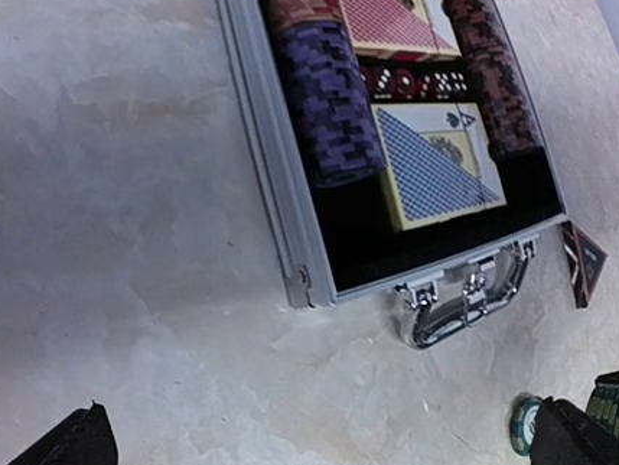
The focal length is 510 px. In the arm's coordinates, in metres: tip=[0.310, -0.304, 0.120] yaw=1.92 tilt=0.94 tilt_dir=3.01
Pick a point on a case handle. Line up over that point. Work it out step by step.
Case handle: pixel (494, 298)
Going straight down, the gripper lands at: (168, 401)
Error right in the image ≈ 0.191 m
Error up in the image ≈ 0.049 m
Image right, in the arm's axes = (cos(yaw), sin(yaw)) = (cos(1.92), sin(1.92)) = (-0.342, 0.940)
Image up, in the arm's axes = (-sin(yaw), cos(yaw)) = (-0.940, -0.342)
Move = error right × image right + error up × image up = 0.191 × (-0.342, 0.940) + 0.049 × (-0.940, -0.342) = (-0.111, 0.163) m
Target = tip + move = (0.310, -0.304) + (-0.111, 0.163) = (0.199, -0.141) m
Length of the move = √((-0.111)² + 0.163²) = 0.197 m
Lined up already (within 0.02 m)? 0.197 ≥ 0.02, so no
